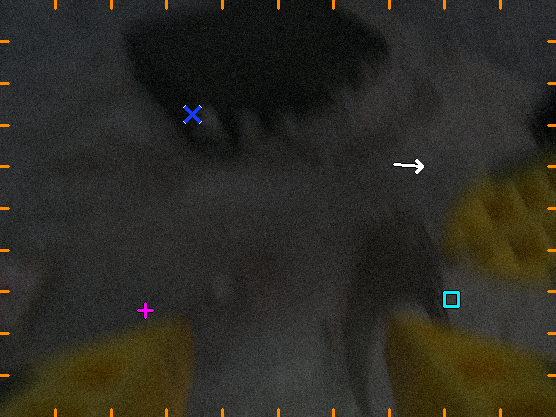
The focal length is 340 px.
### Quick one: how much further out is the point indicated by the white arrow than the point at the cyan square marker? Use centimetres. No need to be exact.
10

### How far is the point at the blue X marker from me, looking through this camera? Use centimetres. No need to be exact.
35

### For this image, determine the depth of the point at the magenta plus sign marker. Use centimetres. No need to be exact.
29

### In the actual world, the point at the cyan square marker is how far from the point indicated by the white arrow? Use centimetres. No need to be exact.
17

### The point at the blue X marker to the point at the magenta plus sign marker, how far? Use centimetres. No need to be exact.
19

